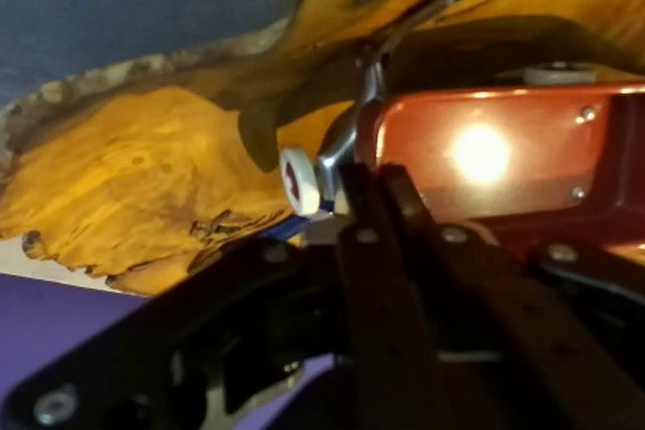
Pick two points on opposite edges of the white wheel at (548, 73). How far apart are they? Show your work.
Real size: about 1.9 cm
Opposite edges: (523, 73), (595, 73)
Apparent size = 595 - 523 = 72 px
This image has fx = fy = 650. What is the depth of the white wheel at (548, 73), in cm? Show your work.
Depth = focal length * real size / apparent size = 650 * 1.9 / 72 = 17.2 cm
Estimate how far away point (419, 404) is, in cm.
7.6
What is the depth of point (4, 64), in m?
0.19
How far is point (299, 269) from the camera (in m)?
0.12
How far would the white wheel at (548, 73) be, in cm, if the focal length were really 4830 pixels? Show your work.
Depth = focal length * real size / apparent size = 4830 * 1.9 / 72 = 127.5 cm
